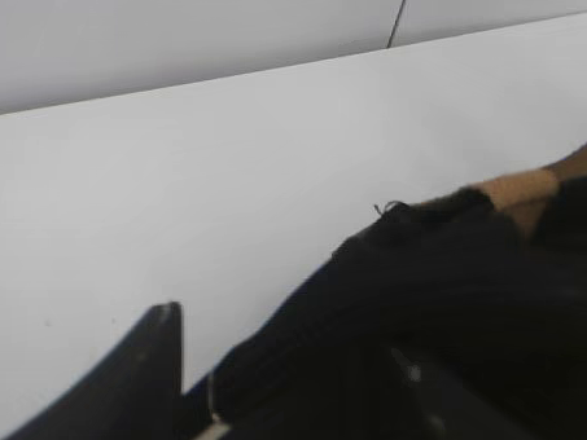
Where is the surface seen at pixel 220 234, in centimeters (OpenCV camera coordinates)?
(-4.8, 1.0, 41.5)

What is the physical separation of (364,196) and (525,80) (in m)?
0.241

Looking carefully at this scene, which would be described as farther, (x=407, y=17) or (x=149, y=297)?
(x=407, y=17)

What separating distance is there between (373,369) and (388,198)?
0.365 m

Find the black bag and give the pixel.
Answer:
(566,319)

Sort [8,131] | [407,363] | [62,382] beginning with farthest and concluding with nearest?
[8,131], [62,382], [407,363]

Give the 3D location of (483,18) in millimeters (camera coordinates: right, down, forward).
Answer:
(190, -201, 638)

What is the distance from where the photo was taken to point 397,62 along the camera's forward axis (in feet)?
1.928

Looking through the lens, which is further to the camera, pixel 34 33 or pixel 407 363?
pixel 34 33

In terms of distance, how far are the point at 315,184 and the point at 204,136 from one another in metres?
0.093

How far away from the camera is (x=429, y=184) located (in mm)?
481

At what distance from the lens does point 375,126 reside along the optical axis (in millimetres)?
518

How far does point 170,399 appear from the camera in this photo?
0.107m

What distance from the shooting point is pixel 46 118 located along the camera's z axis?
18.23 inches

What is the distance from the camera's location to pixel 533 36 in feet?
2.163

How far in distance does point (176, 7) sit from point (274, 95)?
4.23 inches

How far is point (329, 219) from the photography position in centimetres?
44.1

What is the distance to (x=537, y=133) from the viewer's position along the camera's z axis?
545mm
